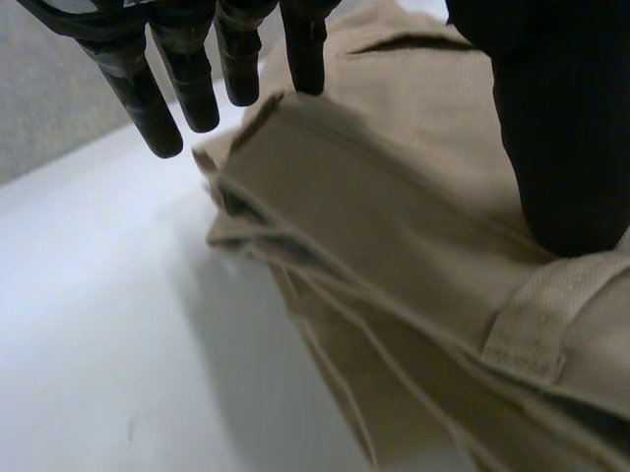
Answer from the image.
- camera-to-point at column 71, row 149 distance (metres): 0.53
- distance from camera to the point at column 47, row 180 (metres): 0.46
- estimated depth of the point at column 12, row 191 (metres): 0.46
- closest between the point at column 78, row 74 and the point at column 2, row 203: point at column 2, row 203
